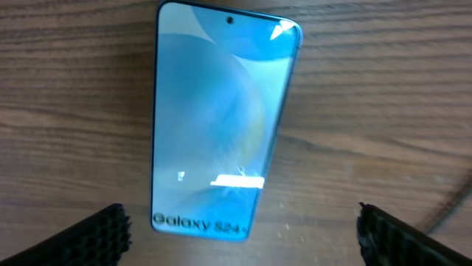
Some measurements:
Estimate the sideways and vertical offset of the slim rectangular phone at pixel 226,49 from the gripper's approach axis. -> Left: 0.2 inches, up: 2.2 inches.
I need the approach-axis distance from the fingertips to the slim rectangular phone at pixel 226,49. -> About 2.4 inches.
